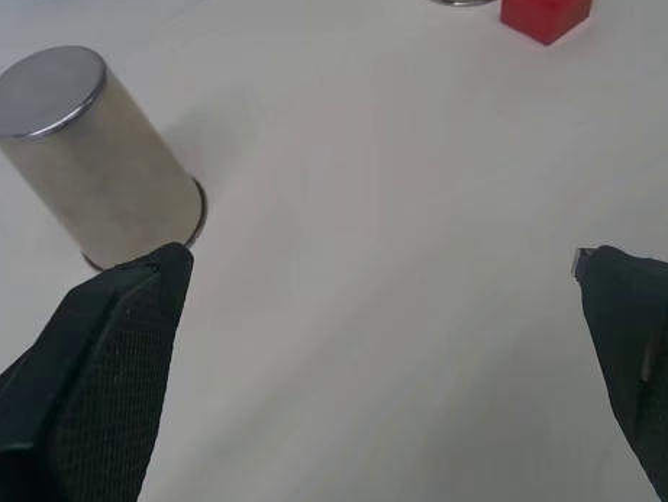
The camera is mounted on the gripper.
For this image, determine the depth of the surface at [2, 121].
about 7.5 in

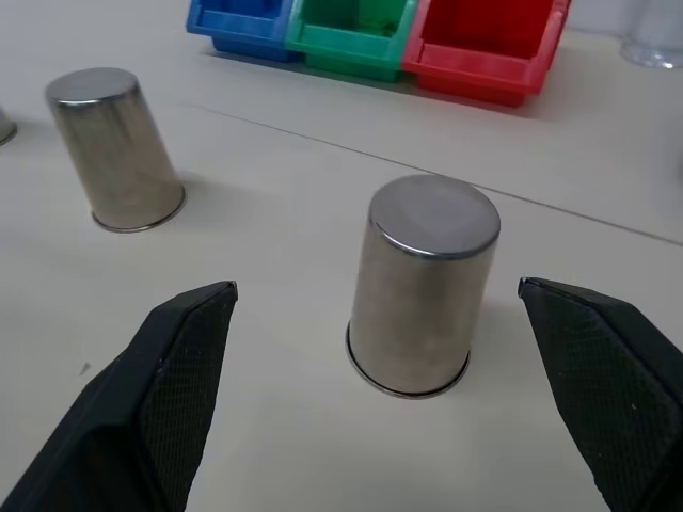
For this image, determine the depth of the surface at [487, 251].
about 5.9 in

